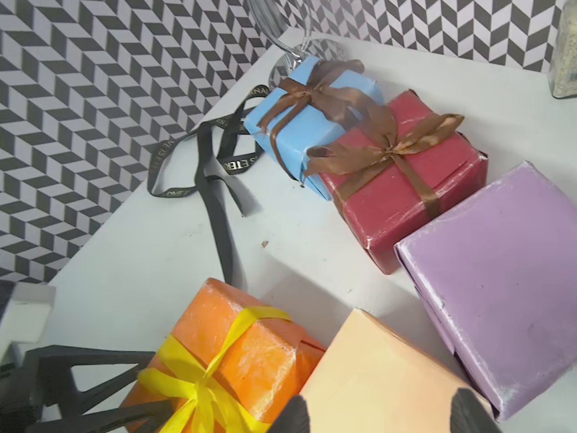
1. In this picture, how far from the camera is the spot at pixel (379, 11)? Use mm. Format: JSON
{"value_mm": 499}
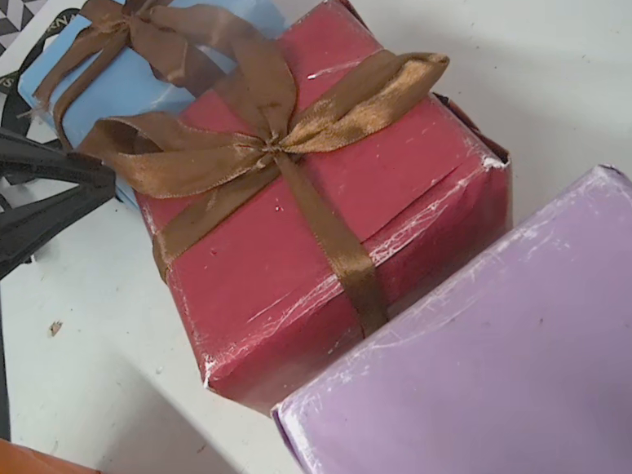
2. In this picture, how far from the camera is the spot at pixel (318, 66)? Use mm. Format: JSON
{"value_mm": 260}
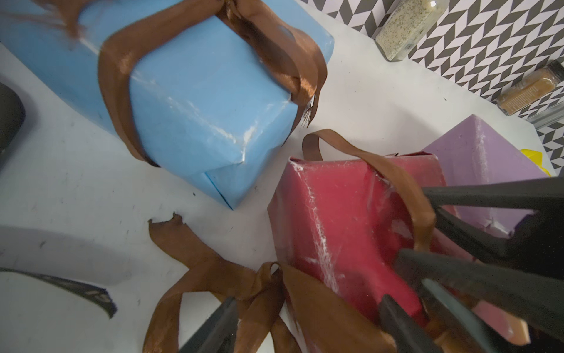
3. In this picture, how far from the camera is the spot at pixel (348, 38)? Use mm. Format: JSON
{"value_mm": 334}
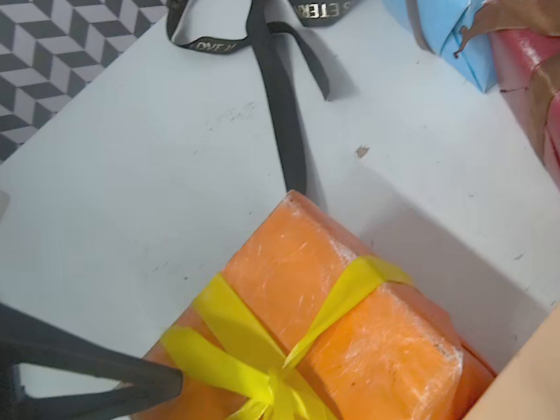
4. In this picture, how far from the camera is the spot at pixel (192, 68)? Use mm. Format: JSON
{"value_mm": 481}
